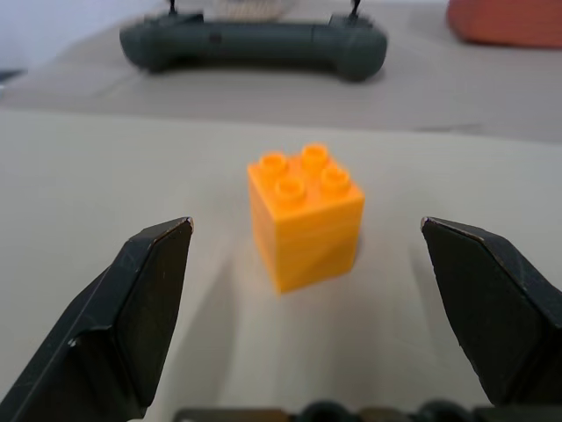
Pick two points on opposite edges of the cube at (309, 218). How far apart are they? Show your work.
Actual span ~ 4.7 cm
Endpoints: (290, 155), (328, 278)
Span in the image = sqrt((328 - 290)**2 + (278 - 155)**2) = 129 px
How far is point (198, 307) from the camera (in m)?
0.123
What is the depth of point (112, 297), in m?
0.062
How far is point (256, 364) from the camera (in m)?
0.106
